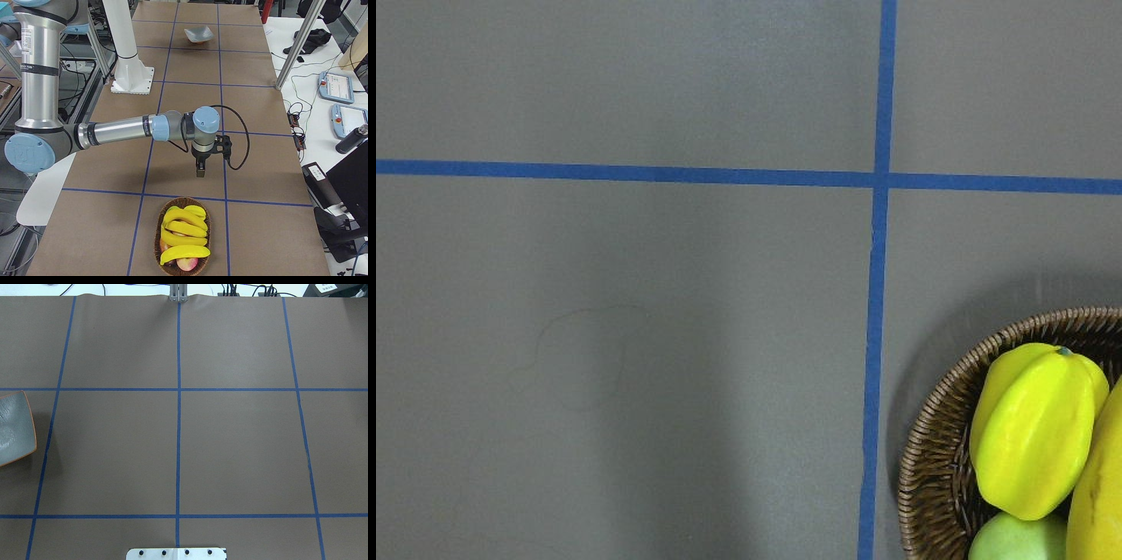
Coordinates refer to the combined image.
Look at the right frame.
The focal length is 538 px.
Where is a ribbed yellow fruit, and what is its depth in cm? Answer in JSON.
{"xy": [1037, 433], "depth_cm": 28.7}
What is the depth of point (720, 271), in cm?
36.4
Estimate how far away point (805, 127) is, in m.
0.359
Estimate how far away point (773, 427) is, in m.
0.366
